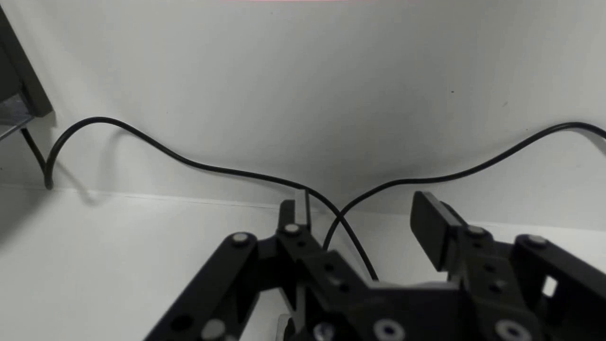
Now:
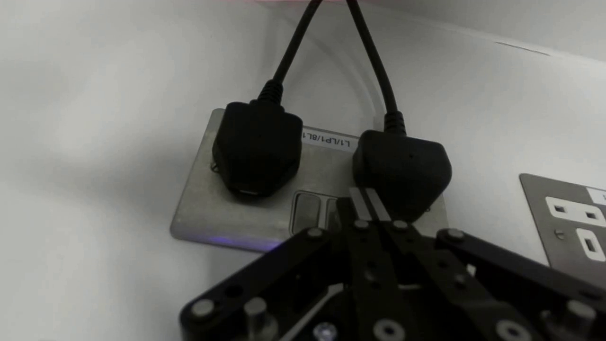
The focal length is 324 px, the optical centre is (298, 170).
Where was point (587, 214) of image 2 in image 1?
out of view
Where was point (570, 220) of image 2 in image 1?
out of view
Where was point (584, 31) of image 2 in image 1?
[513, 212]
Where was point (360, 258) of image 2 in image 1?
on the gripper
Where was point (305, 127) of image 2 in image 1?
hidden
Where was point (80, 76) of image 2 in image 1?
hidden
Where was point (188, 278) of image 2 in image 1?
out of view
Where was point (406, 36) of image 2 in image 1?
[392, 233]
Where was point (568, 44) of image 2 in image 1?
[507, 220]
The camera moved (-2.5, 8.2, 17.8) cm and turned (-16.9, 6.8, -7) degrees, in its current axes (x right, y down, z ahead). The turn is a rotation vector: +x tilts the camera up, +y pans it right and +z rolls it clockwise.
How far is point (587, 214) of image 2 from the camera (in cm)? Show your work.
Match in image 1: out of view, so can't triangulate
Estimated depth ≈ 20.8 cm
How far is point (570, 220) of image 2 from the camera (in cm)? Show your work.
Match in image 1: out of view, so can't triangulate
Estimated depth ≈ 20.2 cm
